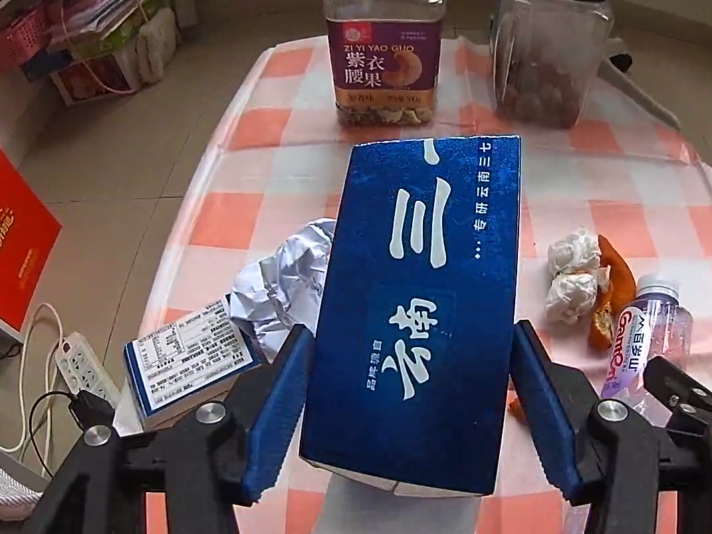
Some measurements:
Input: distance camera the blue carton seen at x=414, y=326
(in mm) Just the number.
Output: 110
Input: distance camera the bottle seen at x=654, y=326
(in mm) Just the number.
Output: 207
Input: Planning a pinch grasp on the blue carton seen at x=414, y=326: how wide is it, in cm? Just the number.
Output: 5.5
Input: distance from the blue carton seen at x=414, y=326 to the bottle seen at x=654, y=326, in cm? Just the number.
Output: 17.5
